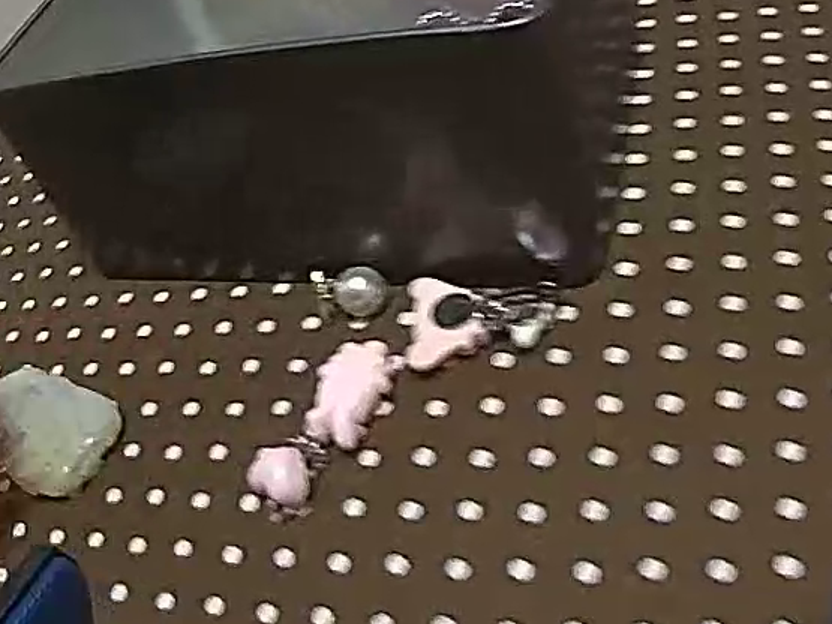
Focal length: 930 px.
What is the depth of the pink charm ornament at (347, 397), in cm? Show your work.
True size ≈ 2.4 cm
Edge pixels: (329, 443), (371, 340)
Apparent size = √((371 - 329)² + (443 - 340)²) = 111 px
Distance = focal length · true size / apparent size = 930 · 2.4 / 111 = 20.1 cm
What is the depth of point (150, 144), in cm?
19.4
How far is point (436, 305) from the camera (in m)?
0.20
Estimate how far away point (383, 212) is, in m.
0.20
